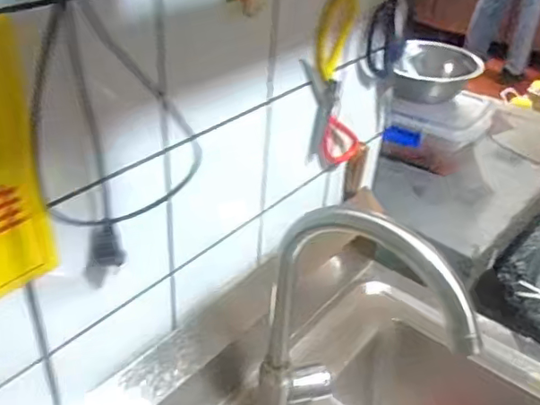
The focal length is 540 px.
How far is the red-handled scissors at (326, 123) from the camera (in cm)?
69.0
